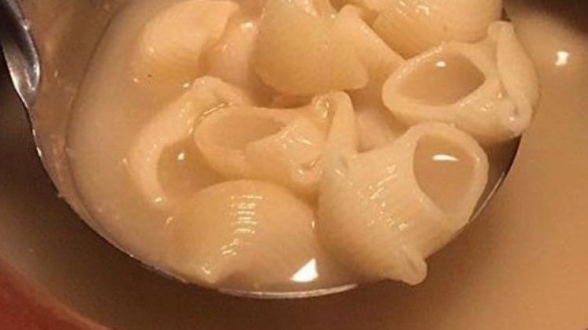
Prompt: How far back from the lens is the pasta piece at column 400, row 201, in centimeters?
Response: About 30.9 cm from the camera.

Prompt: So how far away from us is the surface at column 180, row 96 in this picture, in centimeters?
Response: That's 33.9 cm.

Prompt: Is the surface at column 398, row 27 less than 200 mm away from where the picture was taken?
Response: no

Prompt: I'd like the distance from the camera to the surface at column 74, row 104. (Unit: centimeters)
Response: Estimated at 34.3 cm.

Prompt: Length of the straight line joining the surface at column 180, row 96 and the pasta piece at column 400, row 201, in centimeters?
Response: ~5.1 cm

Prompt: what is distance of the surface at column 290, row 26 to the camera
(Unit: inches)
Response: Looks like 12.7 in.

